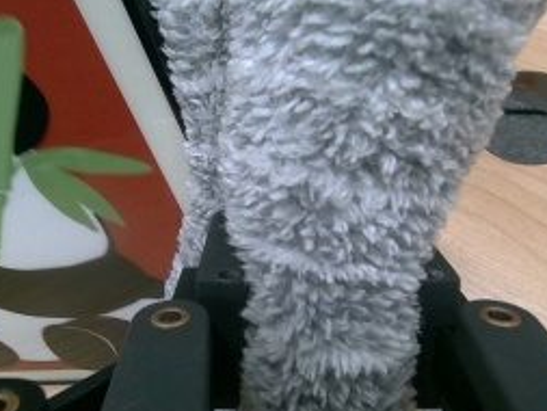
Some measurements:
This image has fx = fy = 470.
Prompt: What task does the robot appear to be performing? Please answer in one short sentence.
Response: The gripper appears to be holding or handling a fluffy cloth.

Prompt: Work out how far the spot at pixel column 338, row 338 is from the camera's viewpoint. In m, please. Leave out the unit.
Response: 0.071

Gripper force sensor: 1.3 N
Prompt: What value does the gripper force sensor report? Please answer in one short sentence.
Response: The gripper force sensor reports 1.3 N.

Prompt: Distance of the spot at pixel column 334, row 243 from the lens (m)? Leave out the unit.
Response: 0.070

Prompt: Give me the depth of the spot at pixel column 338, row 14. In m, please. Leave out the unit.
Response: 0.063

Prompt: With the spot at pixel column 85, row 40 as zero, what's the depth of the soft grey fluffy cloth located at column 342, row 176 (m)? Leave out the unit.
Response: -0.021

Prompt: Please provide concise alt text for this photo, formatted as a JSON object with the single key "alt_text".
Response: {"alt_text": "A fluffy grey cloth at a black gripper, with a panda picture and a light wooden surface behind it."}

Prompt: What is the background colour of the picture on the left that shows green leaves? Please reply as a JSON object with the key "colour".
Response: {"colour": "red"}

